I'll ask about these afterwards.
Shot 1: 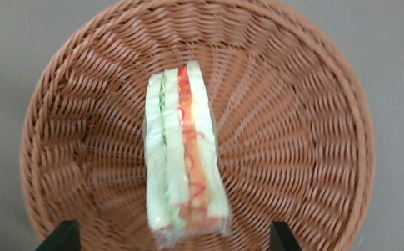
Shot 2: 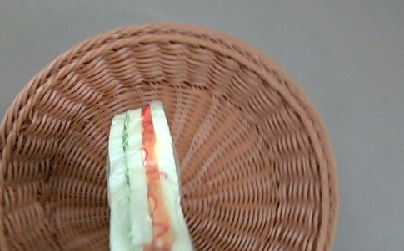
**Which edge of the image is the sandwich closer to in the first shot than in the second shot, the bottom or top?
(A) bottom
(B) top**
(B)

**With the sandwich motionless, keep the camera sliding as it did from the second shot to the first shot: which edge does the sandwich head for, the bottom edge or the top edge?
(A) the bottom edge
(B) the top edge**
(B)

